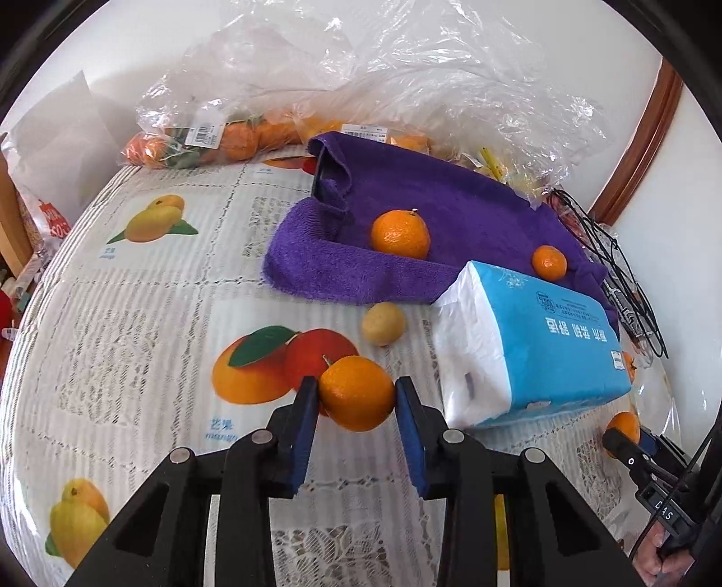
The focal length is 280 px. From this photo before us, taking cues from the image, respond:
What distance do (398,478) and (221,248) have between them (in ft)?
0.609

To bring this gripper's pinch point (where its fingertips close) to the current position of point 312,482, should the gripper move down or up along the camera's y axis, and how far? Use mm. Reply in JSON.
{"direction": "down", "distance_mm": 45}

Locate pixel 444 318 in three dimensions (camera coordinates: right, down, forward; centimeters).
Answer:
(5.5, 0.3, 16.8)

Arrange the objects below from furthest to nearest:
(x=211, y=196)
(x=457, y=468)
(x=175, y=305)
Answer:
(x=211, y=196), (x=175, y=305), (x=457, y=468)

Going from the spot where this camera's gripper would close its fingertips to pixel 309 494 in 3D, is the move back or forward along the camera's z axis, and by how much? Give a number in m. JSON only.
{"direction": "back", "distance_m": 0.022}

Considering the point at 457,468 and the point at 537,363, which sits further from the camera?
the point at 537,363

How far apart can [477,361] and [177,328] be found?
0.167 meters

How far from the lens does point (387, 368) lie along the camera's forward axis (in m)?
0.159

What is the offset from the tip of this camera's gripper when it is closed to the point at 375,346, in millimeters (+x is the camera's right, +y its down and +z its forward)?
(12, -15, 35)

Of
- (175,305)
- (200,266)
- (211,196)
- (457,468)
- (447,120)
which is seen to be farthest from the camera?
(447,120)

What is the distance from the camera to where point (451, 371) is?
149mm

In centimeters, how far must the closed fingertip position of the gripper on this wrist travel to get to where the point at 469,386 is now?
5.9

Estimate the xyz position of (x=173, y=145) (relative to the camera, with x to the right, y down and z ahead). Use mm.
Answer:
(-185, -171, 197)

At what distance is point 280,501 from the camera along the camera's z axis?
4.08 inches

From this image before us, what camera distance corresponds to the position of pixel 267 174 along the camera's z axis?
0.803ft

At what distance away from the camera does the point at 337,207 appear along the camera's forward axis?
204mm

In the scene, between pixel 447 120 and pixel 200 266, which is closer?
pixel 200 266

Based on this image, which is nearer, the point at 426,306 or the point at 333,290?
the point at 333,290

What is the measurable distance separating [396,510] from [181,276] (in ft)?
0.624

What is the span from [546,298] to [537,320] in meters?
0.026

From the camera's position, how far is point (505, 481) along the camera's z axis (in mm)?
61

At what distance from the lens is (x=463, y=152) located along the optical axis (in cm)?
31.9

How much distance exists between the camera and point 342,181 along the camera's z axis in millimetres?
242

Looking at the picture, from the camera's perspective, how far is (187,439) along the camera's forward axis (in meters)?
0.107

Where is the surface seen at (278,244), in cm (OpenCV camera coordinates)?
(-4.9, -4.3, 16.4)

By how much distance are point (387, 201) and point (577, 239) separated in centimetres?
29.7

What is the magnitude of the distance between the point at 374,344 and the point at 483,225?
0.214m
